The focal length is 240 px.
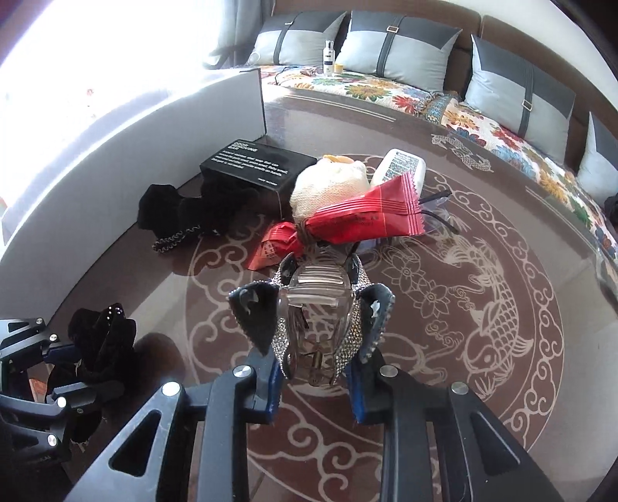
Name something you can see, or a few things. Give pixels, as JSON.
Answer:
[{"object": "silver rhinestone bow", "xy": [319, 313]}, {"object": "round brown desk", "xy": [522, 239]}]

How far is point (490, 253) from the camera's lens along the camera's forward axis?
0.606 ft

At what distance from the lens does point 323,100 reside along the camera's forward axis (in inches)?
15.47

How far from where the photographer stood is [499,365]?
0.418 ft

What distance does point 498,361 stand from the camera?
0.424 ft

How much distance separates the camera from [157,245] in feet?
0.585

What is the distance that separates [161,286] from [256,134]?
0.233 m

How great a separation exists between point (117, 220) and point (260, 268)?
0.175 m

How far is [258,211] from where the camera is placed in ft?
0.674

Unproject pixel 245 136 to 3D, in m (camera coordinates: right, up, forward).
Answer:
(-0.089, 0.169, 0.271)

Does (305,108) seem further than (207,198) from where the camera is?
Yes

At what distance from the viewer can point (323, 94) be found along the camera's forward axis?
0.418 meters

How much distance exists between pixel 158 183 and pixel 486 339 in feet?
1.123

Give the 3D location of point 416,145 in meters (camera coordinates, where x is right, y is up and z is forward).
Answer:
(0.149, 0.173, 0.290)

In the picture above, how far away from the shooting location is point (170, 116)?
0.173 m

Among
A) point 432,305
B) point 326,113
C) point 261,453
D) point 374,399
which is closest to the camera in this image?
point 374,399

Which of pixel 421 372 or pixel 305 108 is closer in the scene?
pixel 421 372
